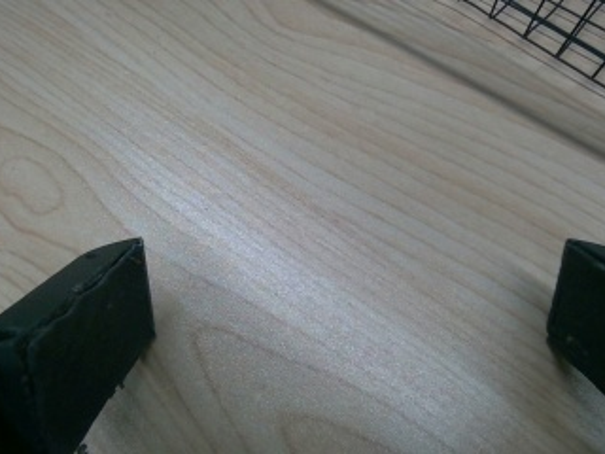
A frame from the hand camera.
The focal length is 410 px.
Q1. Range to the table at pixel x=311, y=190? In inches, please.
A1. 4.4in.

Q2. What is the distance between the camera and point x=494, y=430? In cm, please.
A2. 8.5cm.

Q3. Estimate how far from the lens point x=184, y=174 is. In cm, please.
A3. 11.6cm.

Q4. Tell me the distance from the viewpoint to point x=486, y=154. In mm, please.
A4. 116mm.

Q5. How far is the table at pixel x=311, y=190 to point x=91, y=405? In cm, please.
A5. 7.1cm.

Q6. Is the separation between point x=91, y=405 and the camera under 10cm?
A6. Yes.

